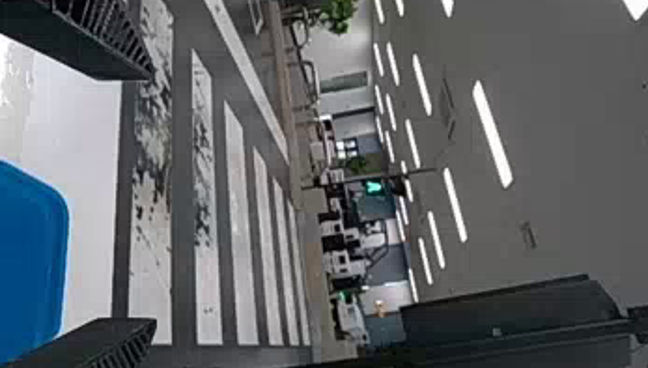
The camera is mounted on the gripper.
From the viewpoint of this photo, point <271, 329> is 13 feet away.
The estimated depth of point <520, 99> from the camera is 12 feet.
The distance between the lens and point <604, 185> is 9 feet.
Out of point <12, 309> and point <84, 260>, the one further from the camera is point <84, 260>.
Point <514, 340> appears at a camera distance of 4 feet.
